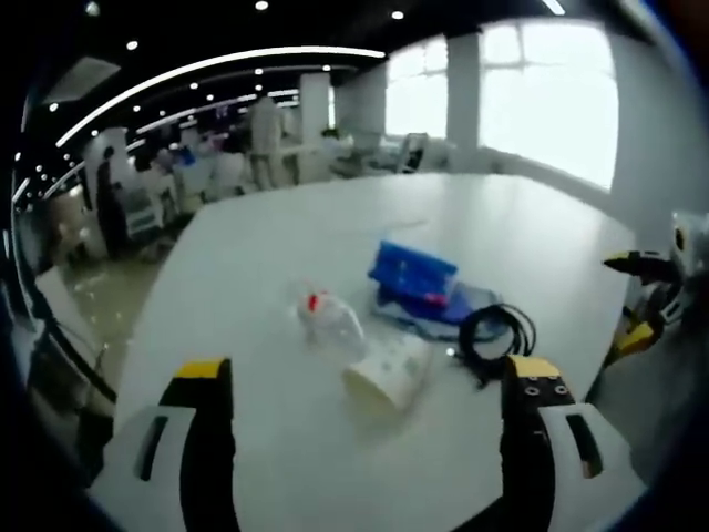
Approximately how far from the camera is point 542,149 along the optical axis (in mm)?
1733

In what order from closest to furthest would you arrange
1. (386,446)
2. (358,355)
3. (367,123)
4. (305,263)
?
(386,446) < (358,355) < (305,263) < (367,123)

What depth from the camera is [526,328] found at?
0.30m

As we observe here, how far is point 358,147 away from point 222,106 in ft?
6.42

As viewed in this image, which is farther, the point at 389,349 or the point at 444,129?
the point at 444,129

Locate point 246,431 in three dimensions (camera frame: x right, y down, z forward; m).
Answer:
(-0.126, 0.183, 0.180)

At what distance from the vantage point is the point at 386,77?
143.91 inches

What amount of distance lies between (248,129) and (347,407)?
2.74 meters

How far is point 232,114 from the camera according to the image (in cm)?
221.2

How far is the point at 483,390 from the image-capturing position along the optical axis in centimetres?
22.4

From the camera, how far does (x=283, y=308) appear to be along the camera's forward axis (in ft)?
1.16

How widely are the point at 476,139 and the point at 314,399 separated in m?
3.22

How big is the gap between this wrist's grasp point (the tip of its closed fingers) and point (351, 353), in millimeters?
175

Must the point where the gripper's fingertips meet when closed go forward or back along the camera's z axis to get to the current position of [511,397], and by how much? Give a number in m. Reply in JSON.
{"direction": "back", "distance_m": 0.051}

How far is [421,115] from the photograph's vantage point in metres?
3.31

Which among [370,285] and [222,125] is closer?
[370,285]

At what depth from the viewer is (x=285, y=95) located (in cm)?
451.4

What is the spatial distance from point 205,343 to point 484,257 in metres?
0.56

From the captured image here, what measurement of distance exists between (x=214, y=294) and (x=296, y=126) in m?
5.70

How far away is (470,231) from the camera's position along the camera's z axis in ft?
1.99

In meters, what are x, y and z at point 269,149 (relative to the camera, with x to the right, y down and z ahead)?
(-1.041, -1.245, 2.246)

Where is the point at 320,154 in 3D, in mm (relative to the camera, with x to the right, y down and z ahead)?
(-587, -1456, 2938)

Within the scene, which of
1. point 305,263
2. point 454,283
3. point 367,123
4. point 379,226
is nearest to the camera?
point 454,283

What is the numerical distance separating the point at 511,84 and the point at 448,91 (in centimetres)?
104.2

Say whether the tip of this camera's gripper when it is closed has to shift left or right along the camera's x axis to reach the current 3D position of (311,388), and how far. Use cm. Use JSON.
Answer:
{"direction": "left", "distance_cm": 5.7}

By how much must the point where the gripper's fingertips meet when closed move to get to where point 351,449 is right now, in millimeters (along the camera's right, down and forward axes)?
(-9, 134, 52)

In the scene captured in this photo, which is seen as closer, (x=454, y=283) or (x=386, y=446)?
(x=386, y=446)
